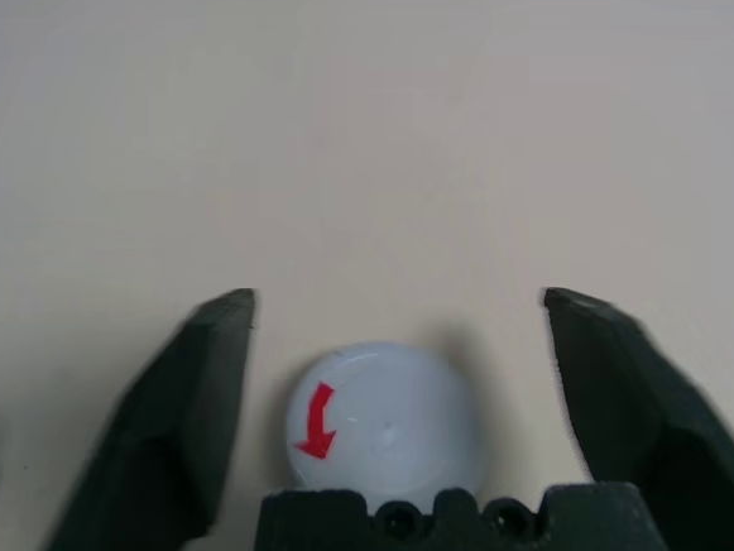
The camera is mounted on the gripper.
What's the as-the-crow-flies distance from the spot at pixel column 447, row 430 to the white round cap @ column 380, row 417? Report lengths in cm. 2.0 cm
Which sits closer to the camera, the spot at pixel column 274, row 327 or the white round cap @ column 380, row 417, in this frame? the white round cap @ column 380, row 417
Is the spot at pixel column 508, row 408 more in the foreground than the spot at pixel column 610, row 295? yes
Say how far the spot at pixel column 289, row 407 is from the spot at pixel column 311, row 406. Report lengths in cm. 0.7 cm
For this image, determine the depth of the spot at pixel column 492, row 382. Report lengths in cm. 15.7 cm
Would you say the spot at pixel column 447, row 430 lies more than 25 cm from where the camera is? no
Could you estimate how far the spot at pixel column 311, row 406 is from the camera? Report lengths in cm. 14.8 cm
